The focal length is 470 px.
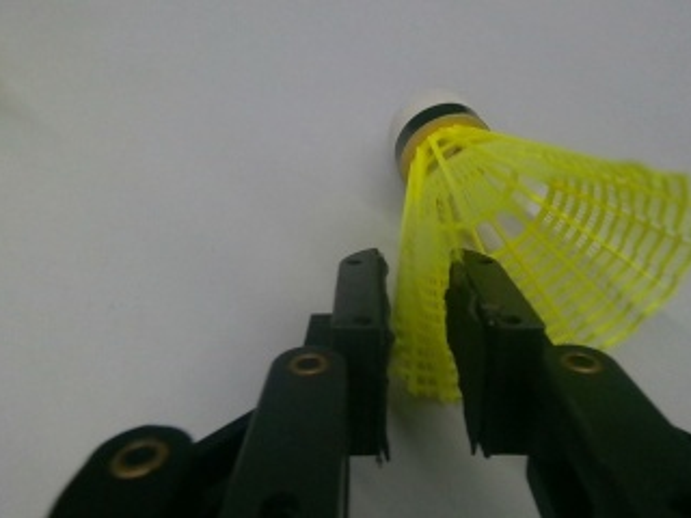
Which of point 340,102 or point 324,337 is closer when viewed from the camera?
point 324,337

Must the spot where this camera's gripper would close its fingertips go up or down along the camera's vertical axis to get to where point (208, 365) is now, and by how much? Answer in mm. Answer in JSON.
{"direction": "down", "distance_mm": 19}

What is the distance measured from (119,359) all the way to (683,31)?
0.817 ft

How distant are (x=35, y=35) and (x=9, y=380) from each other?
124 millimetres

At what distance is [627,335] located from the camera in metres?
0.110

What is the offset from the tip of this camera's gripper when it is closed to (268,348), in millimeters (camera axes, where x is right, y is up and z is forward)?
(-35, -16, 5)

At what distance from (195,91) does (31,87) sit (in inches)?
2.01

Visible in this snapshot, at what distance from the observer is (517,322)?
70 mm

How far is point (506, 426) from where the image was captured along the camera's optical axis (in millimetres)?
70

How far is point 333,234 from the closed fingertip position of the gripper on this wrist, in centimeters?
3.2

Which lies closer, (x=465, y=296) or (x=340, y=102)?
(x=465, y=296)

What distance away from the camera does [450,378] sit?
0.311ft

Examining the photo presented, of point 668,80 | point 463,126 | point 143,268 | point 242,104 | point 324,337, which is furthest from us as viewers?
point 668,80

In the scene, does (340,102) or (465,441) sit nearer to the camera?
(465,441)

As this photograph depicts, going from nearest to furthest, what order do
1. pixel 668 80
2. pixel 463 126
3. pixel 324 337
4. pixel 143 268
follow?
1. pixel 324 337
2. pixel 463 126
3. pixel 143 268
4. pixel 668 80

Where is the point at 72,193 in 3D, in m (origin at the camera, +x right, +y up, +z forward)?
(-0.077, 0.019, 0.137)

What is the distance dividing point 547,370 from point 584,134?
4.96 inches

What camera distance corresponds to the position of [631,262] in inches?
4.16

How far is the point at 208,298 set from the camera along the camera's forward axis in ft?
0.402

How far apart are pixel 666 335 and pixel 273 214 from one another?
11.5 centimetres

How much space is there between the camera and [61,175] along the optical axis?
13.9 cm

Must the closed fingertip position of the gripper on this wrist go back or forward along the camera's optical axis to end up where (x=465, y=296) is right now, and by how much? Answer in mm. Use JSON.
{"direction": "back", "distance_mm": 31}

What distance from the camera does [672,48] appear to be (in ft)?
0.617

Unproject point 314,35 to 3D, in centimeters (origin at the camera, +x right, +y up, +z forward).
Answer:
(-1.2, 8.4, 17.7)

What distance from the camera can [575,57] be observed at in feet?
0.593

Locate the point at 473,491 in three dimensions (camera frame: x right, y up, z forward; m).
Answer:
(0.029, -0.052, 0.103)

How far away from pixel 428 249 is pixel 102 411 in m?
0.081
